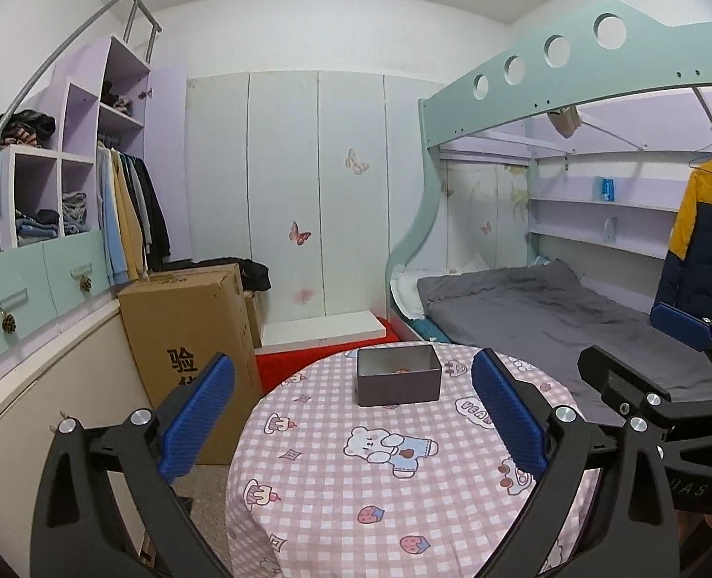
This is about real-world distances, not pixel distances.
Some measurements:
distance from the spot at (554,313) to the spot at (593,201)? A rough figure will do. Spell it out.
Seventy-three centimetres.

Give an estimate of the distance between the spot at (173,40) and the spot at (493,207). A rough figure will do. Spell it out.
Two hundred thirty-five centimetres.

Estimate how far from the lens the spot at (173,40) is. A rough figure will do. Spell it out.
One hundred eight centimetres.

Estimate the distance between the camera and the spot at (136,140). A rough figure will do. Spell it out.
One hundred fifteen centimetres.

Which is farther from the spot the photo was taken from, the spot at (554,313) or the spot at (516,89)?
The spot at (554,313).

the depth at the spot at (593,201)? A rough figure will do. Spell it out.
One hundred twenty-six centimetres.

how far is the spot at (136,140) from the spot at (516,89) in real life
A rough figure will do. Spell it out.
One hundred eighty-one centimetres.

